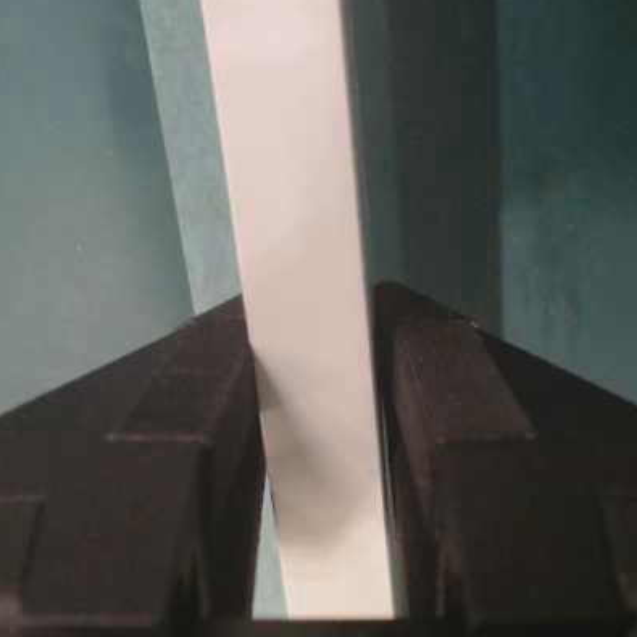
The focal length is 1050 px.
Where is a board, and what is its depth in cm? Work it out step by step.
Pixel: (274, 105)
Edge pixels: (235, 244), (360, 233)
Apparent size = sqrt((360 - 235)**2 + (244 - 233)**2) = 125 px
Real size ~ 1.4 cm
Distance from the camera = focal length * real size / apparent size = 1050 * 1.4 / 125 = 11.8 cm
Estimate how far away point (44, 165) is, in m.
0.17
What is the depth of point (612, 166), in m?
0.16
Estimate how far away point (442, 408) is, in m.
0.10
